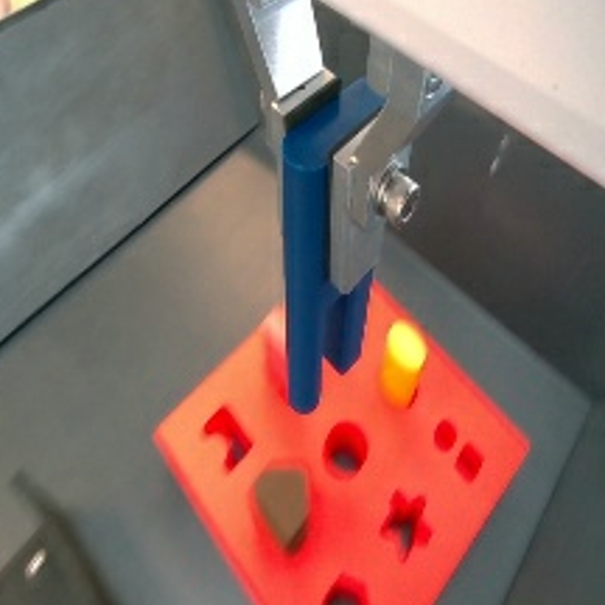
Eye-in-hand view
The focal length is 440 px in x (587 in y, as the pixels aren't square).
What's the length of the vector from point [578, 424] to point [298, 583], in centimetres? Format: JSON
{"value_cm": 30.8}

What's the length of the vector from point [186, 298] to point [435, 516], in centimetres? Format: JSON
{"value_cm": 31.7}

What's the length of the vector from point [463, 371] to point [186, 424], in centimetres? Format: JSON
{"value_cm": 28.4}

